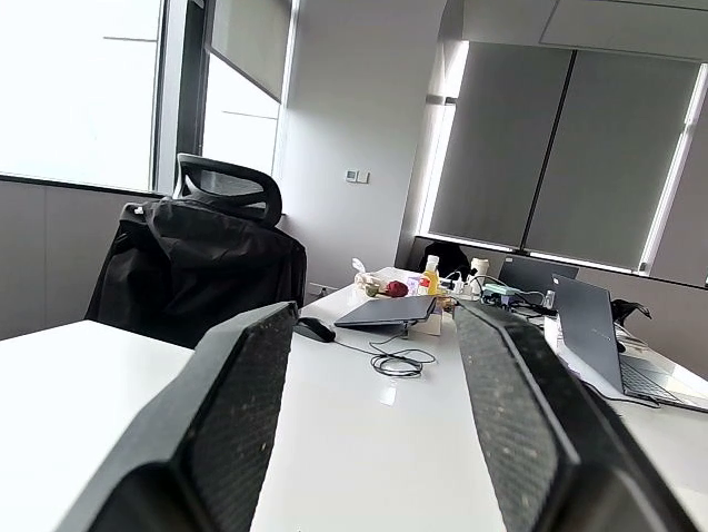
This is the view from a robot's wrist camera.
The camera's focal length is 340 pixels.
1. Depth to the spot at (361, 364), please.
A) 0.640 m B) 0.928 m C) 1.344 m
A)
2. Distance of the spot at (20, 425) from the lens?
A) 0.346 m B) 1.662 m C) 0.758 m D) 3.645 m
A)
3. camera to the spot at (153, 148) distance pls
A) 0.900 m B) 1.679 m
B)
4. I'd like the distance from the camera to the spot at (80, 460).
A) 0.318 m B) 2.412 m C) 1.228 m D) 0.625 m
A)
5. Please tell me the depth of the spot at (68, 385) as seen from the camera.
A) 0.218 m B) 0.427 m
B)
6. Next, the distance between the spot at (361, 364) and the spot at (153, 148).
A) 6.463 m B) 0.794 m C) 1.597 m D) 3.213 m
C)
